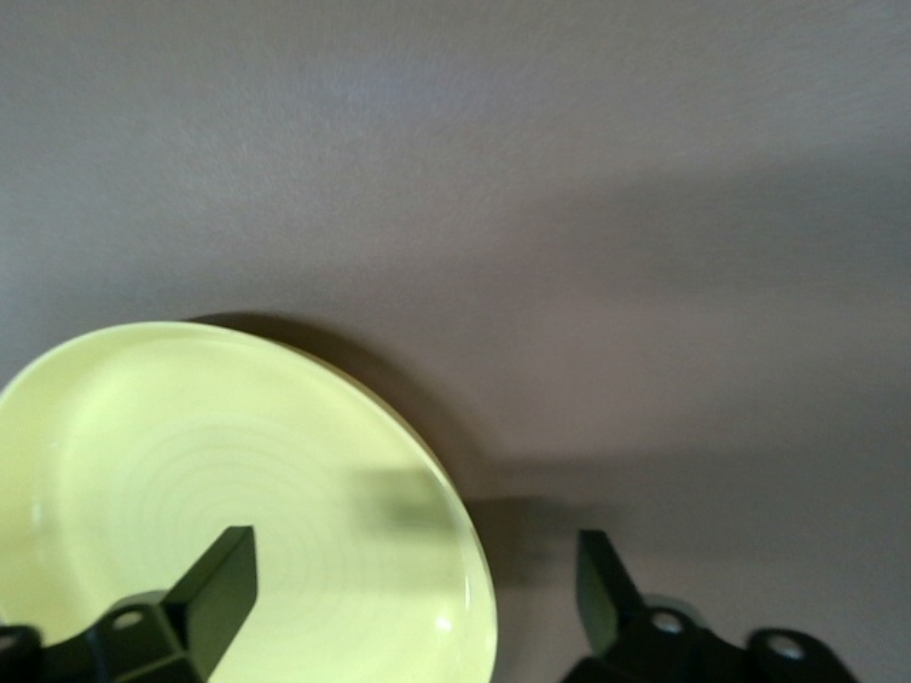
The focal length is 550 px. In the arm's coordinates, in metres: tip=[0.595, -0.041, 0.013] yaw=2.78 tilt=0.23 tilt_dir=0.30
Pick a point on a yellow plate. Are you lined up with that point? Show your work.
Yellow plate: at (153, 434)
Going straight down, the gripper lands at: (427, 531)
Offset right in the picture ≈ -0.092 m
Offset up in the picture ≈ 0.025 m
Picture right, in the arm's axes = (cos(yaw), sin(yaw)) = (cos(2.78), sin(2.78)) = (-0.935, 0.354)
Picture up, in the arm's axes = (-sin(yaw), cos(yaw)) = (-0.354, -0.935)
Move = offset right * picture right + offset up * picture up = -0.092 * (-0.935, 0.354) + 0.025 * (-0.354, -0.935) = (0.077, -0.056) m
New position = tip + move = (0.595, -0.041) + (0.077, -0.056) = (0.672, -0.097) m
Distance to move = sqrt(0.077^2 + (-0.056)^2) = 0.095 m
Lined up (within 0.02 m)? 0.095 >= 0.02, so no
